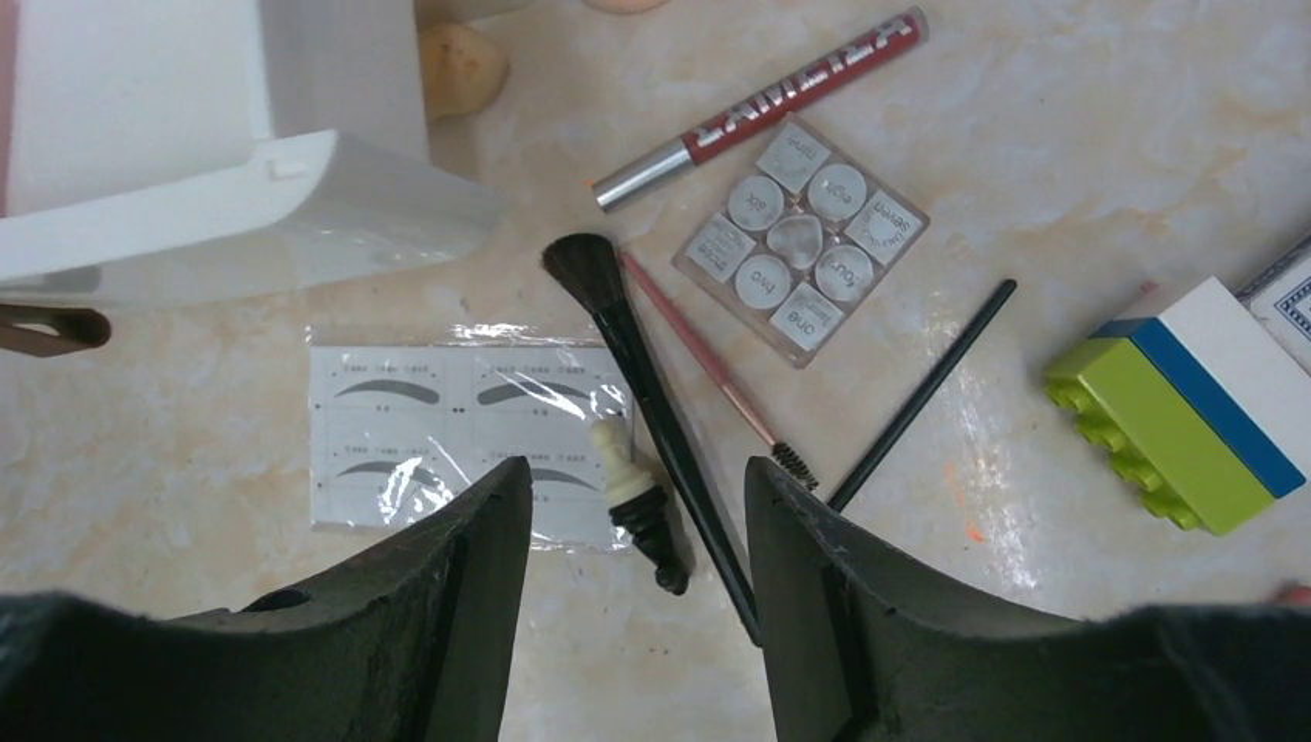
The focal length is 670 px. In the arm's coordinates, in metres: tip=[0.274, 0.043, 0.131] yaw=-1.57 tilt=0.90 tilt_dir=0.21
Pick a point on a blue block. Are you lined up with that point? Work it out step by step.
Blue block: at (1149, 333)
Going straight down, the gripper lands at: (717, 430)
Error right in the picture ~ 0.138 m
Error up in the picture ~ 0.034 m
Picture right, in the arm's axes = (cos(yaw), sin(yaw)) = (cos(-1.57), sin(-1.57)) = (0.001, -1.000)
Picture up, in the arm's axes = (-sin(yaw), cos(yaw)) = (1.000, 0.001)
Move = error right * picture right + error up * picture up = 0.138 * (0.001, -1.000) + 0.034 * (1.000, 0.001) = (0.034, -0.138) m
New position = tip + move = (0.274, 0.043) + (0.034, -0.138) = (0.308, -0.095) m
Distance to move = sqrt(0.034**2 + (-0.138)**2) = 0.142 m
Lined up (within 0.02 m)? 0.142 >= 0.02, so no
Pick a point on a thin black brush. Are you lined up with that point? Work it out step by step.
Thin black brush: at (580, 262)
Going straight down, the gripper lands at: (717, 430)
Error right in the picture ~ -0.052 m
Error up in the picture ~ 0.065 m
Picture right, in the arm's axes = (cos(yaw), sin(yaw)) = (cos(-1.57), sin(-1.57)) = (0.001, -1.000)
Picture up, in the arm's axes = (-sin(yaw), cos(yaw)) = (1.000, 0.001)
Move = error right * picture right + error up * picture up = -0.052 * (0.001, -1.000) + 0.065 * (1.000, 0.001) = (0.065, 0.052) m
New position = tip + move = (0.274, 0.043) + (0.065, 0.052) = (0.339, 0.095) m
Distance to move = sqrt(0.065**2 + 0.052**2) = 0.083 m
Lined up (within 0.02 m)? 0.083 >= 0.02, so no
